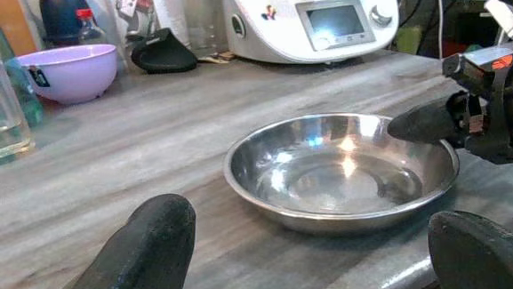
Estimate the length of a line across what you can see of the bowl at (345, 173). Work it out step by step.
True size ≈ 13.9 cm
Opposite edges: (223, 173), (458, 173)
Size in pixels = 458 - 223 = 235 px
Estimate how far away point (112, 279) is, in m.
0.061
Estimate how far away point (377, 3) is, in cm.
57.4
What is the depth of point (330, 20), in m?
0.546
